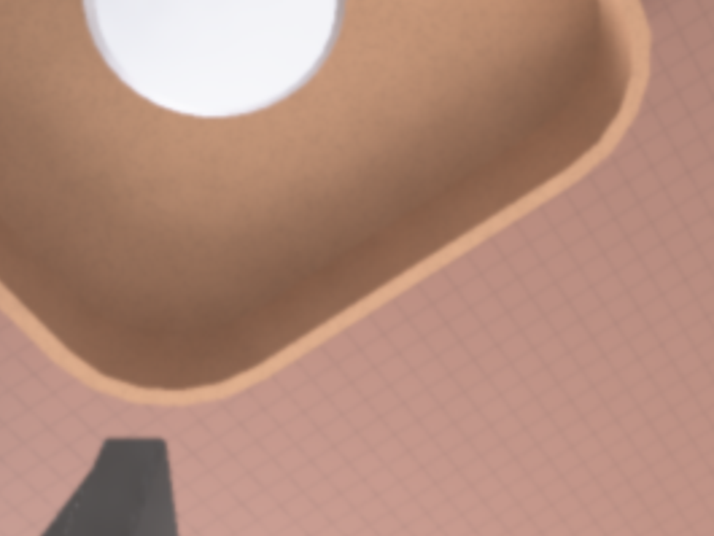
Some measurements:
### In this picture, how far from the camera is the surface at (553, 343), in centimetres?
Depth: 52.7cm.

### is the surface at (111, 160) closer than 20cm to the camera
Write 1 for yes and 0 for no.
0

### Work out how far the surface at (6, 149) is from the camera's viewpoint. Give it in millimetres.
The depth is 442mm.

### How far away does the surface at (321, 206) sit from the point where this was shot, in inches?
Its depth is about 18.6in.

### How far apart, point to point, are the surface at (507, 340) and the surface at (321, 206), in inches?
Estimated: 4.3in.

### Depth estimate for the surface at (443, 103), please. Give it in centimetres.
Depth: 45.6cm.

